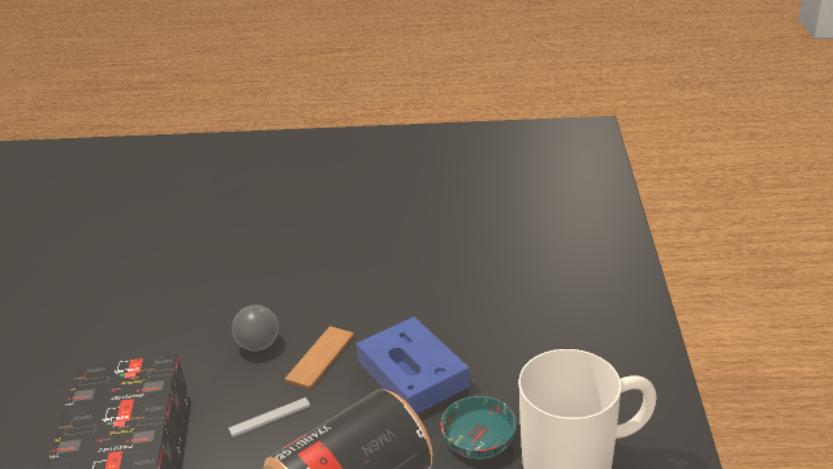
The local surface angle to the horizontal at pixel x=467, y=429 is 0 deg.
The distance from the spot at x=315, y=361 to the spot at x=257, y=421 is 3.3 inches.
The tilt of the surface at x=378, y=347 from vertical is 90 deg.
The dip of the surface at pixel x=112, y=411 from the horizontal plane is 0 deg.
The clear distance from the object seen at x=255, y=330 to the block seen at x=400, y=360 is 3.2 inches.
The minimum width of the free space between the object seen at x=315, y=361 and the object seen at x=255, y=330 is 1.3 inches.
